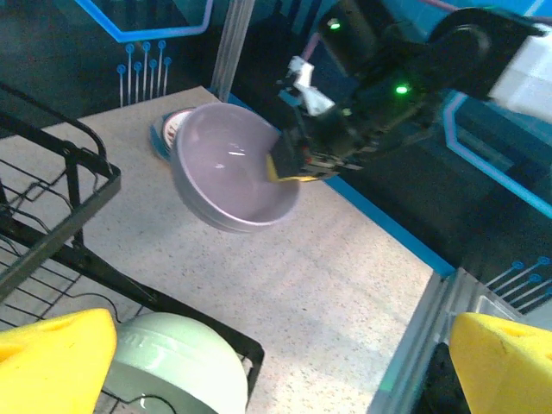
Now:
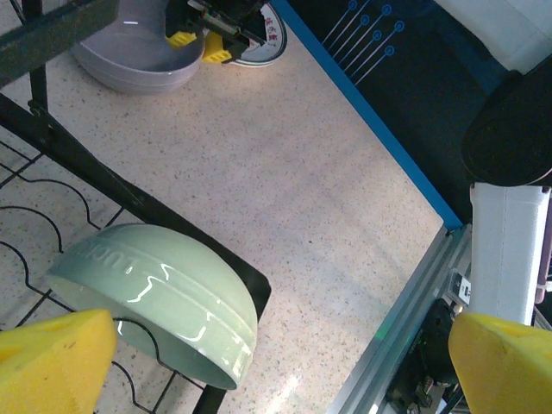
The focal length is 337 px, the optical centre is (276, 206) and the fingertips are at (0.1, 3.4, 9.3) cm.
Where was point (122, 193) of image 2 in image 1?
[139, 294]
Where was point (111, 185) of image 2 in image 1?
[131, 289]
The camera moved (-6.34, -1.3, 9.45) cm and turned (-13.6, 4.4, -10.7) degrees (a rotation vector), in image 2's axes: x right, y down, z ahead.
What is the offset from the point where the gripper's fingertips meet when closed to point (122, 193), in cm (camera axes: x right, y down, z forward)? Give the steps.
Match in image 1: (139, 294)
Lens distortion: small
Corrected for the turn = (139, 294) rotated by (13.6, -4.4, 10.7) degrees = (105, 185)
Parallax in x = 105 - 122 = -17 px
Pixels from centre = 105 - 276 = -171 px
Depth = (focal length * move right - pixels from centre * move ahead) / parallax = (337 * (-6.34) - (-171) * 9.45) / (-17) = (-2136.58 - (-1615.95)) / (-17) = -520.63 / (-17) = 30.6 cm
Right of the camera = (x - centre x) * depth / focal length = (122 - 276) * 30.6 / 337 = -14.0 cm
Down from the camera = (y - centre y) * depth / focal length = (193 - 206) * 30.6 / 337 = -1.2 cm
Offset = (right, down, depth) - fingertips = (-14.0, -1.2, 30.6) - (0.1, 3.4, 9.3) = (-14.1, -4.6, 21.3) cm
If I closed now, would that point be between the fingertips? no
